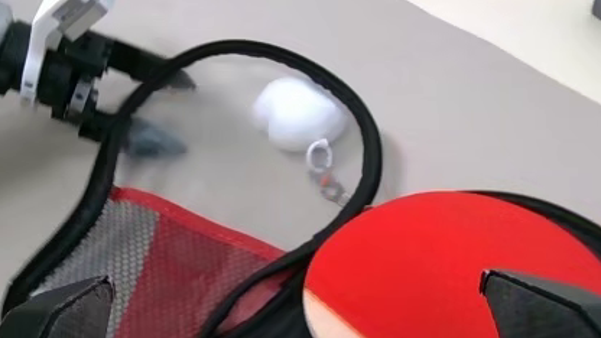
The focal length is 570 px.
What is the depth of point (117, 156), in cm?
38.0
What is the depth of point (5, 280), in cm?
33.1
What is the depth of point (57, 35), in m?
0.37
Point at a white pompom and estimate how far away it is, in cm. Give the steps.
Location: (295, 111)
Edge pixels: (274, 144), (321, 90)
Size in pixels = √((321 − 274)² + (144 − 90)²) = 72 px
Physical size ≈ 5.4 cm
Distance = focal length × physical size / size in pixels = 570 × 5.4 / 72 = 42.8 cm
